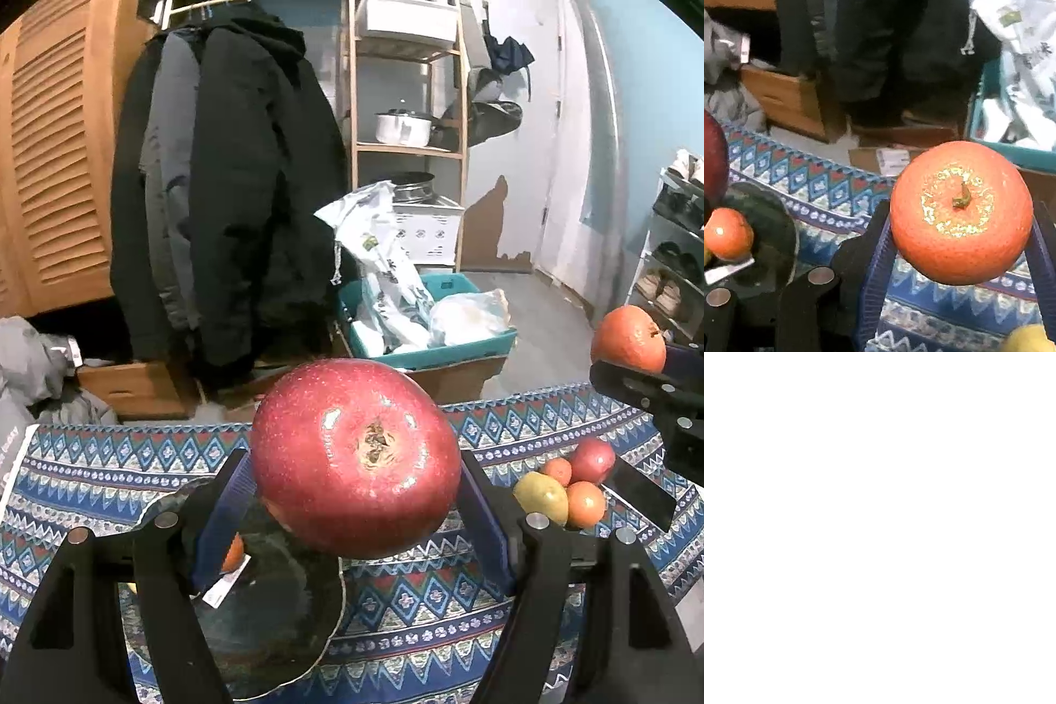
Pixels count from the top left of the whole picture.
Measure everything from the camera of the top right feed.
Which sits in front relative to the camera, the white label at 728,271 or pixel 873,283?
Pixel 873,283.

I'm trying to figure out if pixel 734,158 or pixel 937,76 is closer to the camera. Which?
Pixel 734,158.

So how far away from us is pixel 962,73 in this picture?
Roughly 26.1 inches.

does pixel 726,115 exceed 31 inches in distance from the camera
Yes.

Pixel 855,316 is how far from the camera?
Roughly 2.9 inches.

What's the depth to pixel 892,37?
Roughly 25.8 inches.

